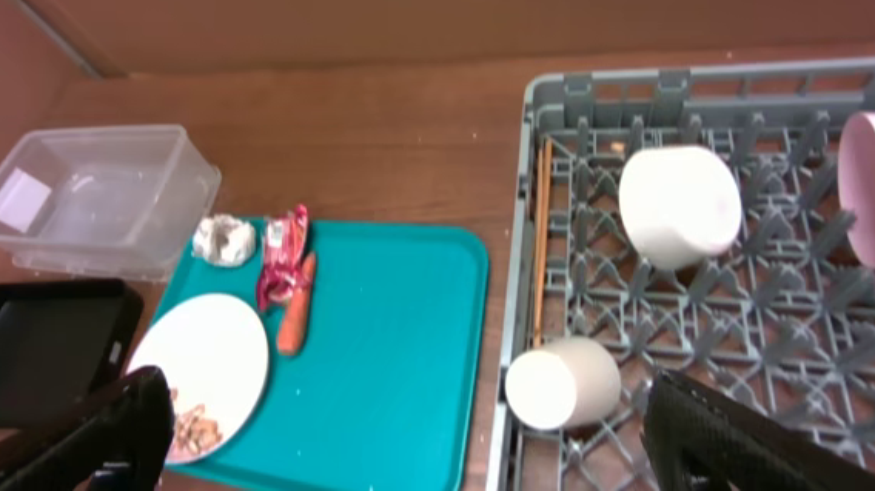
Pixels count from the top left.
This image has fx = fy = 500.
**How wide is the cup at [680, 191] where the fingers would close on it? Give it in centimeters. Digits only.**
10.7

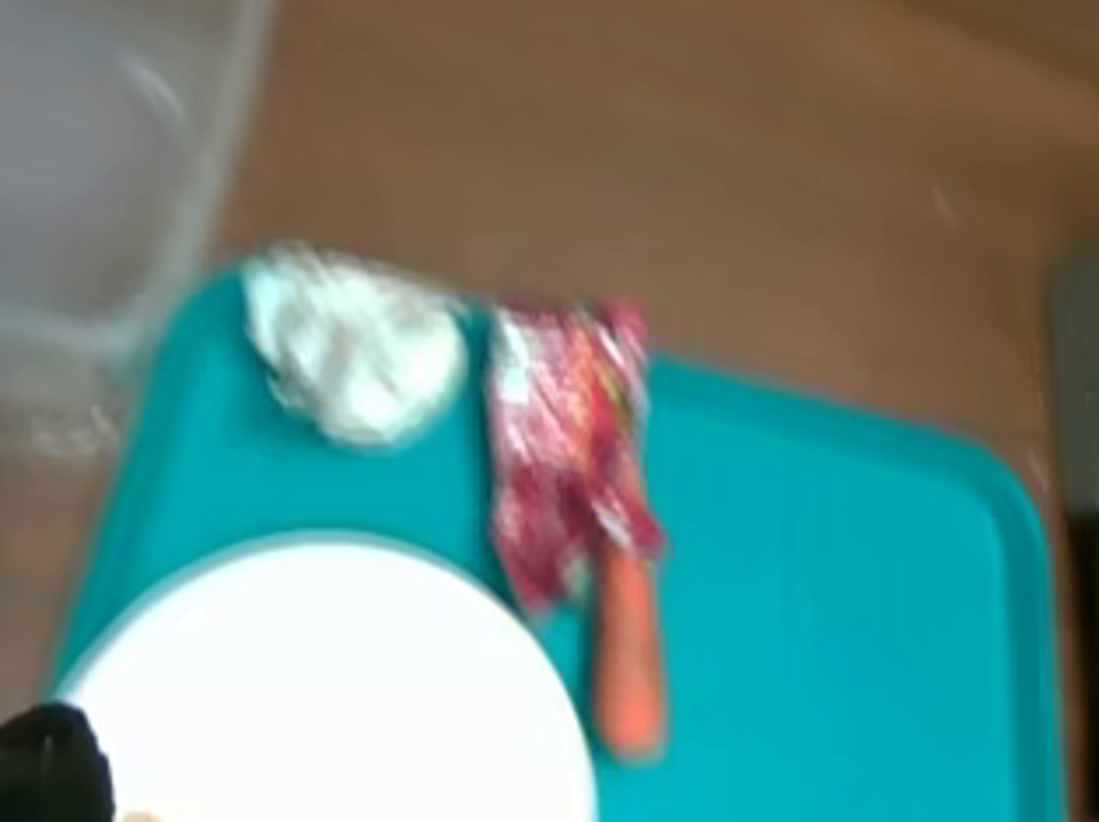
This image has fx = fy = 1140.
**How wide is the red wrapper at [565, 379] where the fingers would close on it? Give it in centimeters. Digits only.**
5.9

